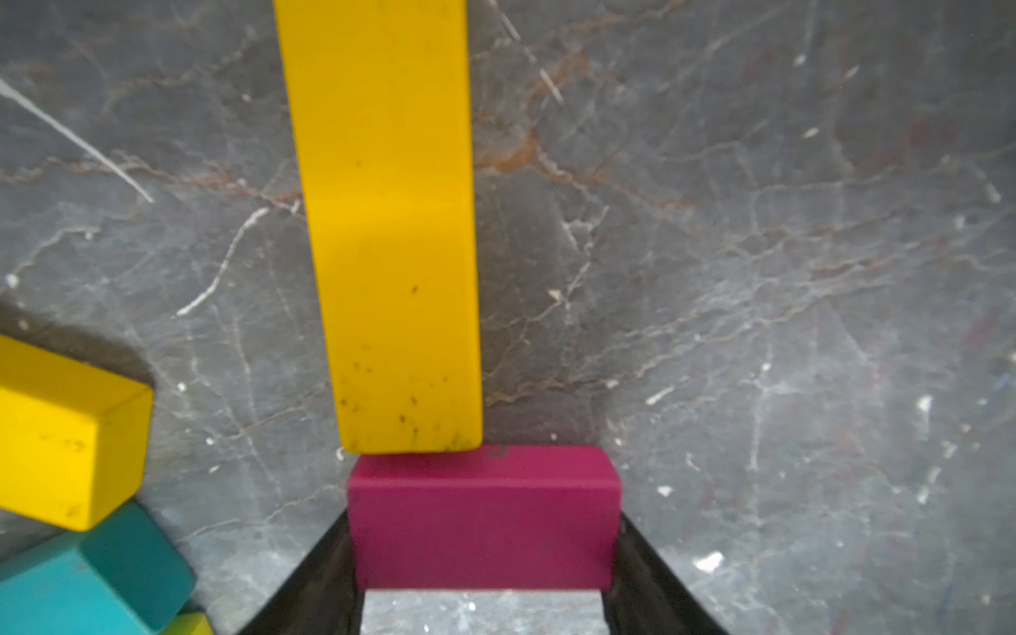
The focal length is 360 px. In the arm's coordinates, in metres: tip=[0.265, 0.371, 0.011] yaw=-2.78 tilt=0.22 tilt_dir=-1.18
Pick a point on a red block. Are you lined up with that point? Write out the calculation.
Red block: at (495, 517)
Spot straight below the gripper: (497, 520)
Offset right in the picture ≈ 0.000 m
Offset up in the picture ≈ 0.015 m
Picture right, in the arm's axes = (cos(yaw), sin(yaw)) = (cos(-2.78), sin(-2.78)) = (-0.935, -0.354)
Picture up, in the arm's axes = (-sin(yaw), cos(yaw)) = (0.354, -0.935)
Move = offset right * picture right + offset up * picture up = 0.000 * (-0.935, -0.354) + 0.015 * (0.354, -0.935) = (0.005, -0.014) m
Target = tip + move = (0.265, 0.371) + (0.005, -0.014) = (0.270, 0.357) m
Length of the move = sqrt(0.005^2 + (-0.014)^2) = 0.015 m
Lined up (within 0.02 m)? 0.015 < 0.02, so yes
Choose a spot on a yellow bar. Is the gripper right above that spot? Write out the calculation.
Yellow bar: at (375, 60)
Spot straight below the gripper: (497, 520)
Offset right in the picture ≈ -0.019 m
Offset up in the picture ≈ 0.095 m
Picture right, in the arm's axes = (cos(yaw), sin(yaw)) = (cos(-2.78), sin(-2.78)) = (-0.935, -0.354)
Picture up, in the arm's axes = (-sin(yaw), cos(yaw)) = (0.354, -0.935)
Move = offset right * picture right + offset up * picture up = -0.019 * (-0.935, -0.354) + 0.095 * (0.354, -0.935) = (0.051, -0.082) m
Target = tip + move = (0.265, 0.371) + (0.051, -0.082) = (0.316, 0.289) m
Length of the move = sqrt(0.051^2 + (-0.082)^2) = 0.097 m
Lined up (within 0.02 m)? 0.097 >= 0.02, so no
